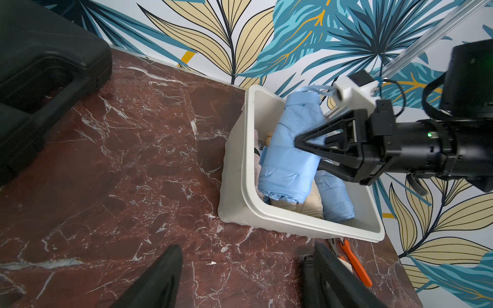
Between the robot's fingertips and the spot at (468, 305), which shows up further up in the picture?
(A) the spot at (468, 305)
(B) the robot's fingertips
B

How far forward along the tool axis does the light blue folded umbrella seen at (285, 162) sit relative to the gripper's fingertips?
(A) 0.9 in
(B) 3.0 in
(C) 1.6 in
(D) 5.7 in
D

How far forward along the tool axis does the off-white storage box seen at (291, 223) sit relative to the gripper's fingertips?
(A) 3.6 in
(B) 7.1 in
A

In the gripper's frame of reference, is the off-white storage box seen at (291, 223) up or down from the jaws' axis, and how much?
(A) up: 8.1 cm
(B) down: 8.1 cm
B

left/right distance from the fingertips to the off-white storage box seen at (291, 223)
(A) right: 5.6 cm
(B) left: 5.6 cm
A

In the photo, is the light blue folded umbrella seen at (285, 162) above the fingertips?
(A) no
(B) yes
B

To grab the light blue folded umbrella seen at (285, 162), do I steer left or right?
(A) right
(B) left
A

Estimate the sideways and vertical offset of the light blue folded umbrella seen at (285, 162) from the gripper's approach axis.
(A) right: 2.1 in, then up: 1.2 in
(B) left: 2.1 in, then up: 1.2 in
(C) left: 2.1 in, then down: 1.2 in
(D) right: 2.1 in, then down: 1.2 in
D

